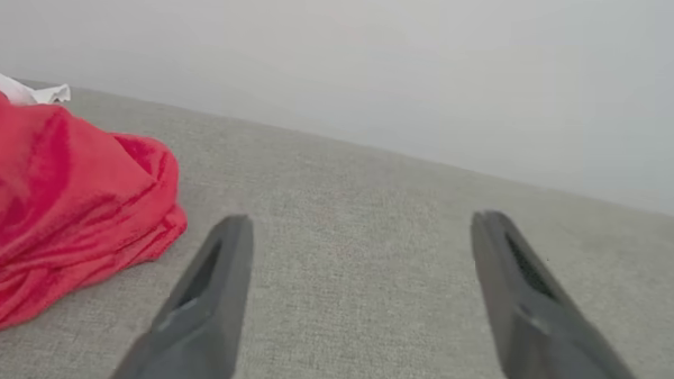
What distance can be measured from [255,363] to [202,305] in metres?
0.187

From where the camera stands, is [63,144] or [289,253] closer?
[63,144]

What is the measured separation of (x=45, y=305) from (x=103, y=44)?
1.334ft

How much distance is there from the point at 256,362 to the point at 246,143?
0.204 meters

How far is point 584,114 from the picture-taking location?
65.0 centimetres

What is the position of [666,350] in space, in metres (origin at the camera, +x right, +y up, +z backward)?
(0.192, -0.094, -0.316)

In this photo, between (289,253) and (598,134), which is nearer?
(289,253)

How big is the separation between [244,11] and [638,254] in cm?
43.2

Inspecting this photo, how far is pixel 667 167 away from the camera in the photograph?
2.285 feet

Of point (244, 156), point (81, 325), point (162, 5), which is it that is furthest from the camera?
point (162, 5)

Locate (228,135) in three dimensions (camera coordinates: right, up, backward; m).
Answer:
(-0.085, 0.042, -0.434)

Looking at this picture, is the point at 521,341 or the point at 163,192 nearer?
the point at 521,341

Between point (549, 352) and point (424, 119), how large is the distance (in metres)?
0.588

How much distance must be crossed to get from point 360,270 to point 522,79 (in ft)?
1.318

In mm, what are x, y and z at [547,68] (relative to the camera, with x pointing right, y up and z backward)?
(243, 140, -616)

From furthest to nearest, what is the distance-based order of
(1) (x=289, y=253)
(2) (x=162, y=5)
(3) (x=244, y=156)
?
(2) (x=162, y=5) → (3) (x=244, y=156) → (1) (x=289, y=253)

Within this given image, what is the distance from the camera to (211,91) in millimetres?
618

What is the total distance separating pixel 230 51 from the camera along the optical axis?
593 mm

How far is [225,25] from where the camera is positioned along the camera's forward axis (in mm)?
577

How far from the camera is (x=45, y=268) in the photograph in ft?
0.846

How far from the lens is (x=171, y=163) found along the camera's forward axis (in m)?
0.318

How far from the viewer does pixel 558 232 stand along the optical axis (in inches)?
15.63

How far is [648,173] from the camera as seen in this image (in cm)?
70.1
